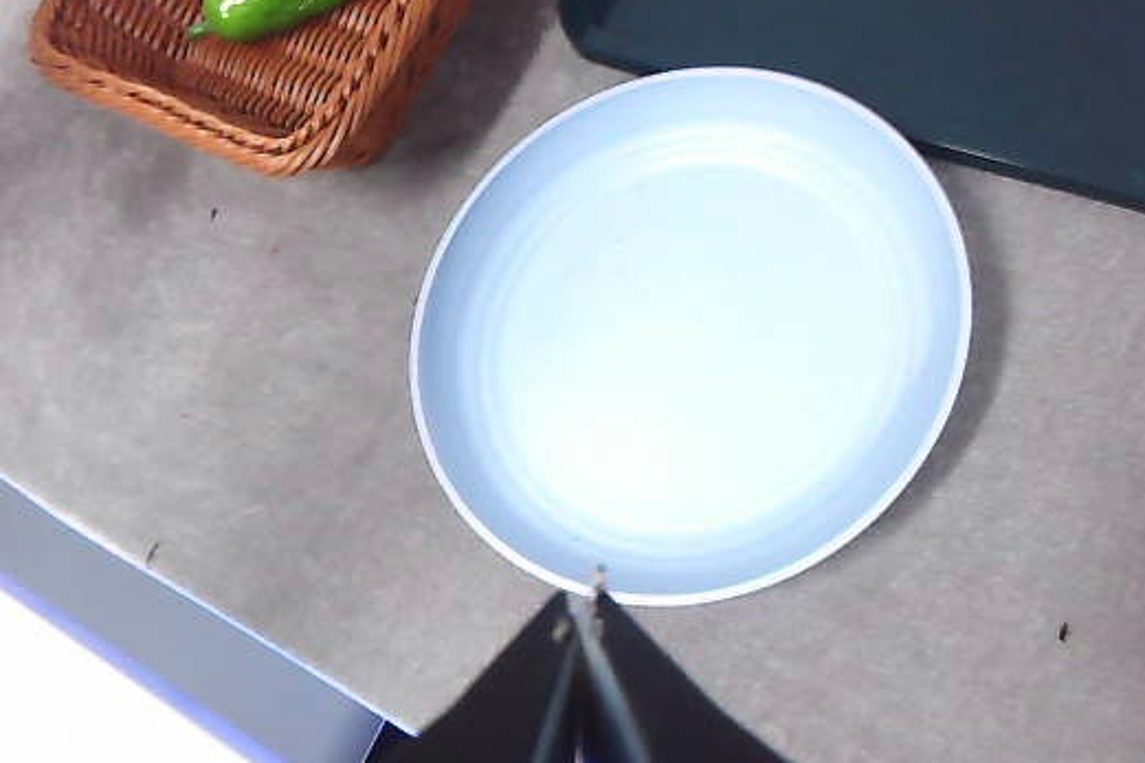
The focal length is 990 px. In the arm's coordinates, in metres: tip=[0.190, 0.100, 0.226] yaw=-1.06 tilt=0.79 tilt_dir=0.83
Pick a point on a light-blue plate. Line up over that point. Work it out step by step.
Light-blue plate: at (695, 330)
Where the gripper would land: (779, 755)
Gap right in the picture ≈ -0.020 m
Gap up in the picture ≈ 0.150 m
Picture right, in the arm's axes = (cos(yaw), sin(yaw)) = (cos(-1.06), sin(-1.06)) = (0.489, -0.872)
Picture up, in the arm's axes = (-sin(yaw), cos(yaw)) = (0.872, 0.489)
Move = gap right · picture right + gap up · picture up = -0.020 · (0.489, -0.872) + 0.150 · (0.872, 0.489) = (0.121, 0.091) m
New position = tip + move = (0.190, 0.100) + (0.121, 0.091) = (0.311, 0.191) m
Length of the move = √(0.121² + 0.091²) = 0.151 m
Already lined up (within 0.02 m)? 0.151 ≥ 0.02, so no
